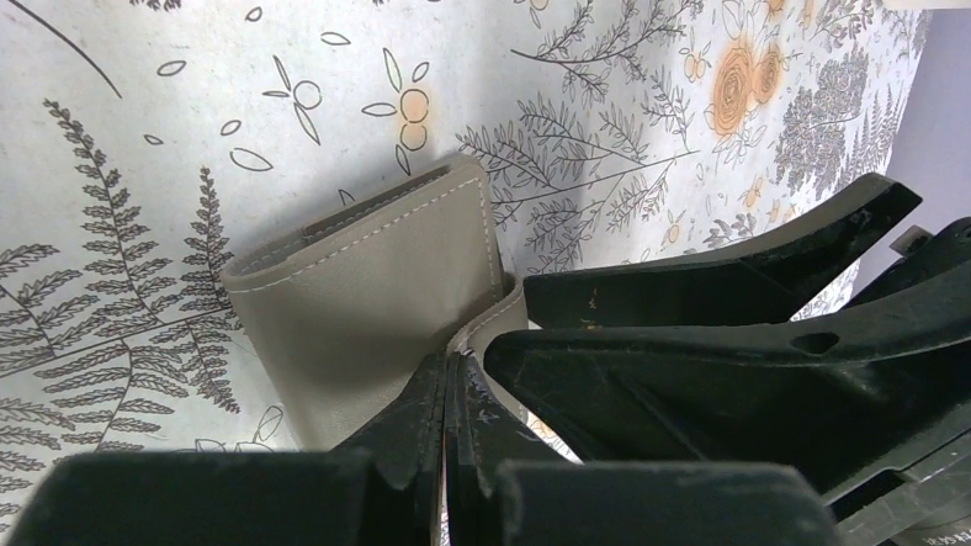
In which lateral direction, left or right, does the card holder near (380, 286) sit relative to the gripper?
Left, I think.
